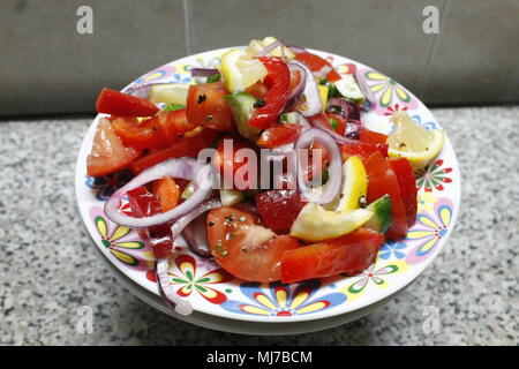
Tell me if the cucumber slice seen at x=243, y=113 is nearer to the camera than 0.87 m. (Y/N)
Y
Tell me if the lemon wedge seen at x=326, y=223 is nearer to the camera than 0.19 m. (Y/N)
N
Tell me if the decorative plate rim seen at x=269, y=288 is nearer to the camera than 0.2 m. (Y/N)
N
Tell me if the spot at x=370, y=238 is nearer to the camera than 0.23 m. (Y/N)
N
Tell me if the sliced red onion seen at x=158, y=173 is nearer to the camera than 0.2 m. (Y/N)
N
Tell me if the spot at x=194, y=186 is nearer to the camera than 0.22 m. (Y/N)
N
